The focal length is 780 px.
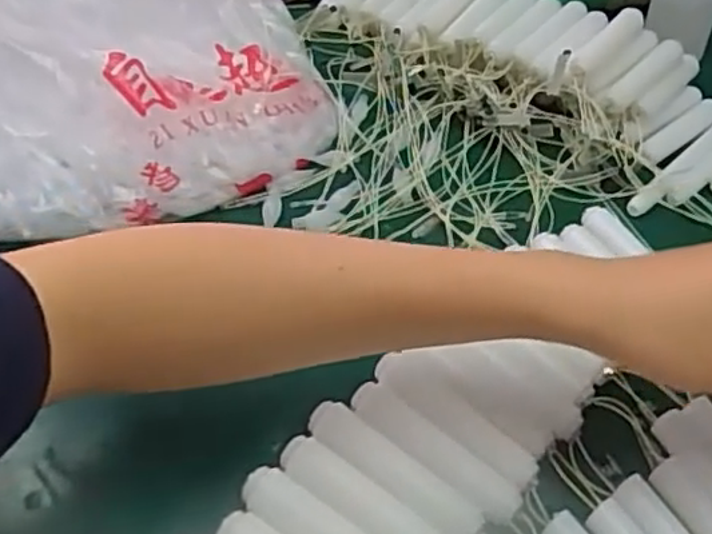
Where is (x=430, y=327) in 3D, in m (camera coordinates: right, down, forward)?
(0.030, 0.023, 0.316)

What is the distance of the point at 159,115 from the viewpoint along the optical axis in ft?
1.617

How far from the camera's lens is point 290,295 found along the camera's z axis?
1.032ft

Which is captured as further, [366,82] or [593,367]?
[366,82]

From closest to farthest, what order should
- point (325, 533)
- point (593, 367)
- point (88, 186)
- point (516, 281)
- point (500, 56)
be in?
point (516, 281) → point (325, 533) → point (593, 367) → point (88, 186) → point (500, 56)

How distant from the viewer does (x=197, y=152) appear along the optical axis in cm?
49.6

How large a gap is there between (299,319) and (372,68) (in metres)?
0.322

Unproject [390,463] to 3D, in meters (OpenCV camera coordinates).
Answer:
(0.017, 0.086, 0.364)

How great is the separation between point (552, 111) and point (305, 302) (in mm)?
285

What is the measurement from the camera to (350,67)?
0.597 m

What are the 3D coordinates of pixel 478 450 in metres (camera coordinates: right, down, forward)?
(0.057, 0.082, 0.364)

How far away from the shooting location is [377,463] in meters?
0.364

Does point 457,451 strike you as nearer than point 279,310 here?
No

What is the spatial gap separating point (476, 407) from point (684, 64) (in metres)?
0.331

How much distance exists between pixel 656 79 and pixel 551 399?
10.84 inches

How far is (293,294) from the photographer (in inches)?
12.33

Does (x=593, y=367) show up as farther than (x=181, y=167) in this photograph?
No

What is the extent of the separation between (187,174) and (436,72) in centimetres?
18.7

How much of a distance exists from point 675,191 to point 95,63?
1.203ft

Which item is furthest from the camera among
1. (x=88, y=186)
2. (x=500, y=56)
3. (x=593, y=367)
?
(x=500, y=56)

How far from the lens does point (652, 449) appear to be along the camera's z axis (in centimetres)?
36.4

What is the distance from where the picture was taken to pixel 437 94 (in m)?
0.549

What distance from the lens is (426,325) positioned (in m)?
0.313
